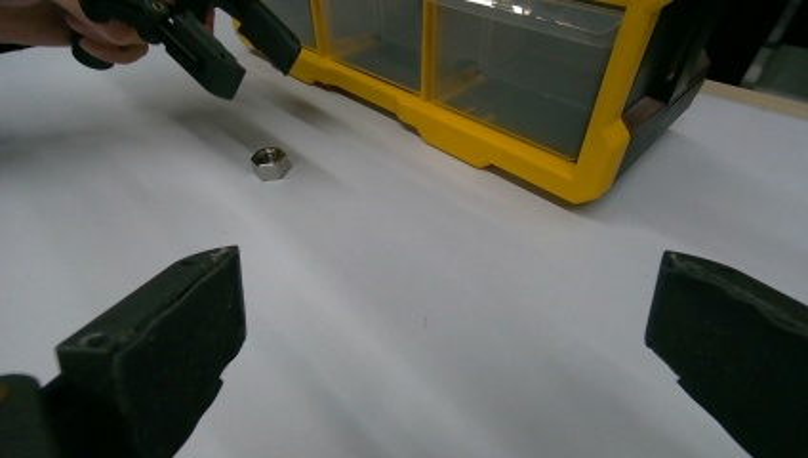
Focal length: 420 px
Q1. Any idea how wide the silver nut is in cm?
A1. It measures about 2.3 centimetres.

